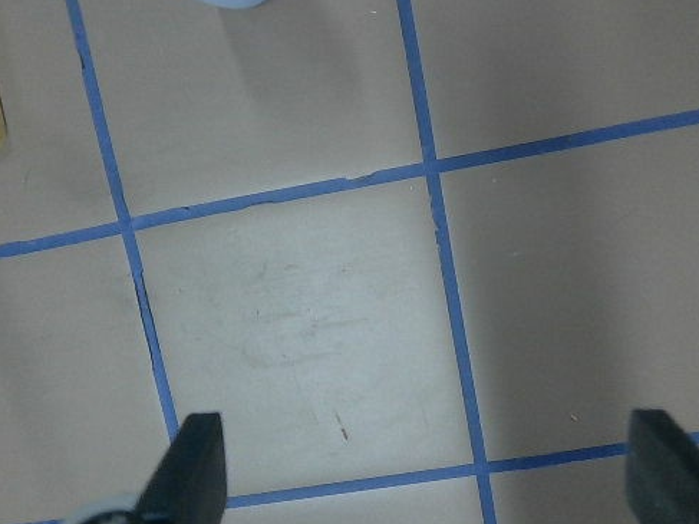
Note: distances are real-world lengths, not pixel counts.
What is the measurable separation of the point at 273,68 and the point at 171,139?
9.4cm

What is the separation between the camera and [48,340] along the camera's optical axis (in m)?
0.55

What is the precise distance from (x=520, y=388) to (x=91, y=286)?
344 mm

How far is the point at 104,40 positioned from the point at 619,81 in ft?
1.23

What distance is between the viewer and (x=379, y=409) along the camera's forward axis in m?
0.53

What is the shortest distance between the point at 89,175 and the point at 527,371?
1.202ft

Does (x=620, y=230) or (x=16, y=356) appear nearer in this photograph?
(x=620, y=230)

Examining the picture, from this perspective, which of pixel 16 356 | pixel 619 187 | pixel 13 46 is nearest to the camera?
pixel 619 187

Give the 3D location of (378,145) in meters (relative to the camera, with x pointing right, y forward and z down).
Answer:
(0.021, 0.491, -0.085)

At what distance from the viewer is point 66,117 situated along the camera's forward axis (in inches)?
20.32

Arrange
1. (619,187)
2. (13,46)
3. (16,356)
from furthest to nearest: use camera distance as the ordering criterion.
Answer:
(16,356)
(13,46)
(619,187)

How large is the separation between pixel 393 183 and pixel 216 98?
146 millimetres

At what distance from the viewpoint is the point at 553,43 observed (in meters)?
0.46

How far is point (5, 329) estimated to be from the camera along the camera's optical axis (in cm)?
55.3

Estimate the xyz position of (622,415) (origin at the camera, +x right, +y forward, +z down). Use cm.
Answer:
(20.8, 50.3, 11.7)

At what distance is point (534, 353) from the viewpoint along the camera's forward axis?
0.50 meters

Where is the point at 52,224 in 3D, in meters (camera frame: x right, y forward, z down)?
(-0.231, 0.532, -0.029)

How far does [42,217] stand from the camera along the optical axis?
20.96 inches

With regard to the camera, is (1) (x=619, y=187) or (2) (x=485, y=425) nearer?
(1) (x=619, y=187)

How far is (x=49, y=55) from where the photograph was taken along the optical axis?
0.51 m

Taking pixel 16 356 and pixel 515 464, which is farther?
pixel 16 356

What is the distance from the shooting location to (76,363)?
0.55 meters

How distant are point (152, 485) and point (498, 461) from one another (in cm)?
44.9
